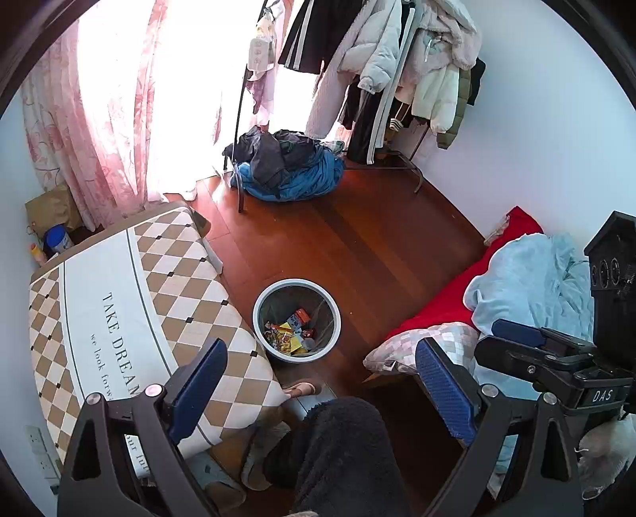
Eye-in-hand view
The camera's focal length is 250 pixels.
### For the log: distance between the red blanket at column 513, row 231 and the waste bin at column 297, row 320?
[a] 489.8 in [b] 235.9 in [c] 113.6 in [d] 54.7 in
d

### Tell which is farther away: the spot at pixel column 183, row 160 or the cloth-covered bench at column 131, row 302.
[a] the cloth-covered bench at column 131, row 302 [b] the spot at pixel column 183, row 160
b

### How much distance separates the camera from the waste bin at column 297, row 320?
[a] 31.7 in [b] 67.8 in
a

### Please tell me whether the clothes rack at column 390, row 72 or the checked pillow at column 454, row 341 is farther from the camera.
[a] the clothes rack [b] the checked pillow
a

### Tell me the distance between the wooden floor at column 358, row 239 and the spot at pixel column 428, row 293.
[a] 18.6 in [b] 30.9 in
a

